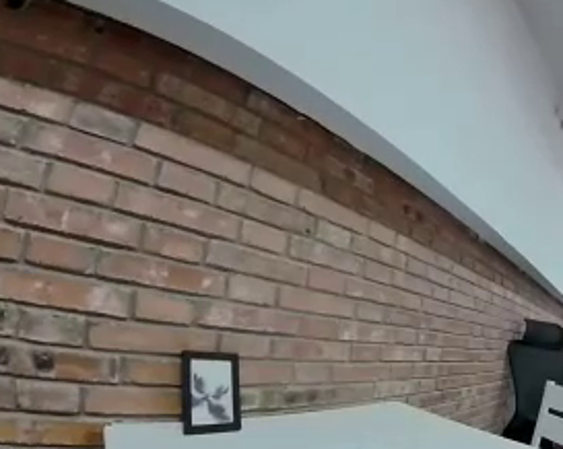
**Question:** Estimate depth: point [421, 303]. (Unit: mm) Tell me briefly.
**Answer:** Relative to the camera, point [421, 303] sits at a depth of 938 mm.

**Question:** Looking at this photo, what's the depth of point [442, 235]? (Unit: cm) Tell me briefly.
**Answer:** From the viewpoint of this photo, point [442, 235] is 103.2 cm away.

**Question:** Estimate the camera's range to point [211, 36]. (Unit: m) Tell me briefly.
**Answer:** Measured from the camera, point [211, 36] is 0.542 m away.

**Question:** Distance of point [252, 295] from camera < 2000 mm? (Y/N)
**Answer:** Y

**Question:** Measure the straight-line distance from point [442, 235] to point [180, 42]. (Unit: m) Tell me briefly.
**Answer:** Point [442, 235] and point [180, 42] are 0.970 m apart.

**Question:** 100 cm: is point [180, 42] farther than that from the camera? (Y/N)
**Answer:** N

